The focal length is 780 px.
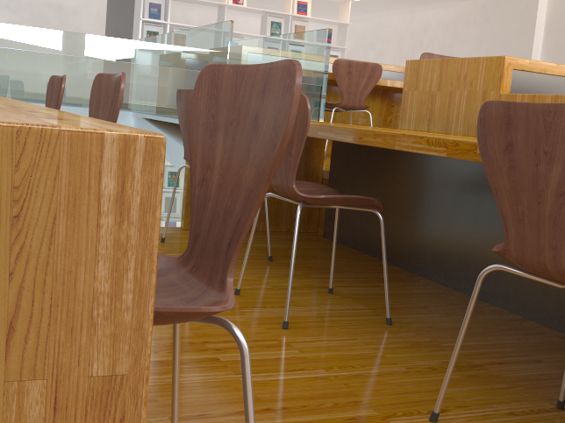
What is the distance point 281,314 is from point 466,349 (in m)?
0.58

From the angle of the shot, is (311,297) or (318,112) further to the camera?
(318,112)

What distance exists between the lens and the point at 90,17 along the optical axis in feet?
43.4

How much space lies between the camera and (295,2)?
10.3 metres

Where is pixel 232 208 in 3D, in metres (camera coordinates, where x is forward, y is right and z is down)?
(1.02, -0.07, 0.00)

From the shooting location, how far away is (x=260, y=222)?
412 cm

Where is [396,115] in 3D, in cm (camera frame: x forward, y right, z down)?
(630, 92, -78)

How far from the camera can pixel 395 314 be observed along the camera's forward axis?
258cm

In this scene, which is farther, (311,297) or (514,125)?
(311,297)

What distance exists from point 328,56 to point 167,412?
3.00 m

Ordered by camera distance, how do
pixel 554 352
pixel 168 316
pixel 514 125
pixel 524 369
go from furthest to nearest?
pixel 554 352, pixel 524 369, pixel 514 125, pixel 168 316

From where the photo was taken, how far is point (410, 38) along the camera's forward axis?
38.1 ft

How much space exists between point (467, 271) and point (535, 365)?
0.88 meters

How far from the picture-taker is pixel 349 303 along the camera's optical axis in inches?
106

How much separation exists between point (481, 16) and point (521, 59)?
23.2 feet

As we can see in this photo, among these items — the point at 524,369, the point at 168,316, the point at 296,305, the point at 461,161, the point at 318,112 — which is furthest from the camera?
the point at 318,112

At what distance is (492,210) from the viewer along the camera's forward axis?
2870mm

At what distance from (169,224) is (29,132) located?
972 centimetres

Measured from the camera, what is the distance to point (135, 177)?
477 millimetres

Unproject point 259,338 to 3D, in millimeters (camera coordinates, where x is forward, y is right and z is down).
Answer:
(2173, -64, 355)

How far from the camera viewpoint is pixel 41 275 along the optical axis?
0.46m

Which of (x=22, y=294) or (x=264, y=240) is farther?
(x=264, y=240)

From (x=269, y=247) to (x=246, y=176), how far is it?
7.63ft
